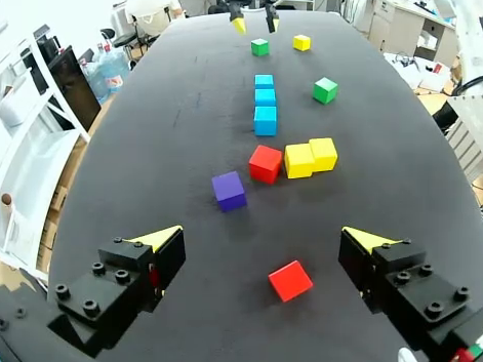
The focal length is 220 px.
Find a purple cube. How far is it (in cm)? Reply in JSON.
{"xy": [229, 190], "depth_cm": 22.6}
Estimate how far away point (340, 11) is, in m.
2.321
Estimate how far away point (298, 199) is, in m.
0.249
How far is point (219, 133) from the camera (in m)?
0.318
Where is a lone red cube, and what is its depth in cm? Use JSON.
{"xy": [291, 280], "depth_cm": 16.6}
